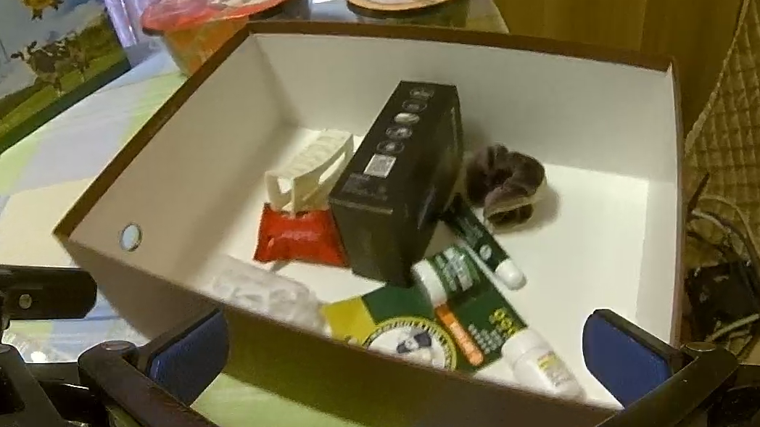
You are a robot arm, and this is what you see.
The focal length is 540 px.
Which side of the image is free of the blue-green milk carton box seen at <27, 40>, right or left?
[A] right [B] left
-> A
Is the blue-green milk carton box seen at <27, 40> closest to the left or right edge of the photo?
[A] right [B] left
-> B
